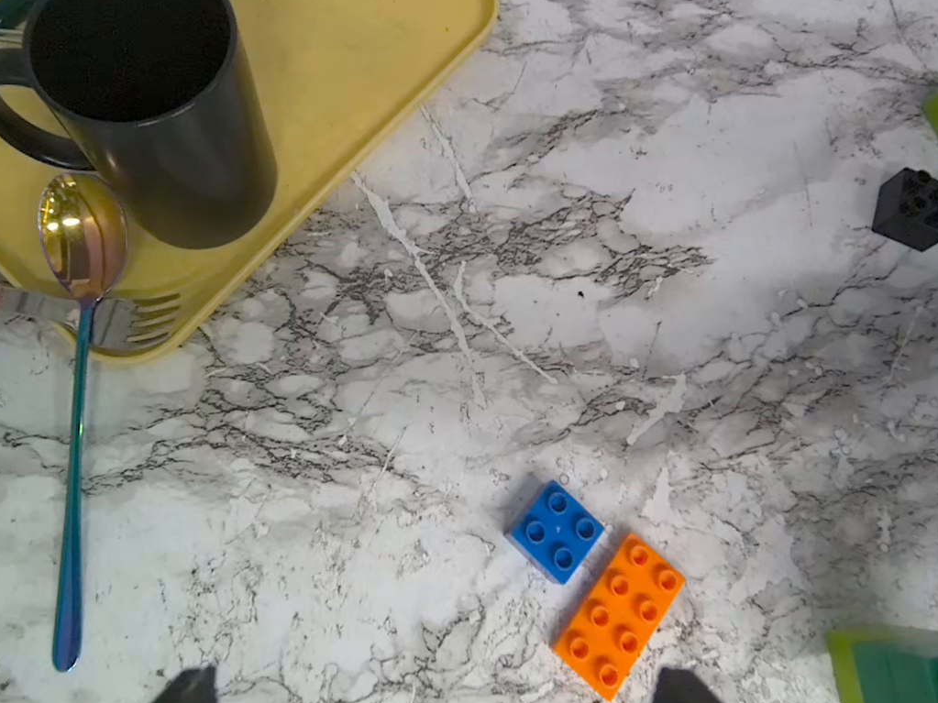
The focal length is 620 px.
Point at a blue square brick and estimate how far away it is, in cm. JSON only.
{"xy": [557, 532], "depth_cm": 27.4}
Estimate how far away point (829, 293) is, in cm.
33.5
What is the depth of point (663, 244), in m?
0.336
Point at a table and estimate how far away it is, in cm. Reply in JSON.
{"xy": [670, 75], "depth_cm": 36.5}
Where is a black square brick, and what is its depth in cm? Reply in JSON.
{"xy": [916, 209], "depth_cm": 33.0}
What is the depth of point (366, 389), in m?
0.303
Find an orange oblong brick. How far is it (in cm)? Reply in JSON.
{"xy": [621, 616], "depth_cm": 27.5}
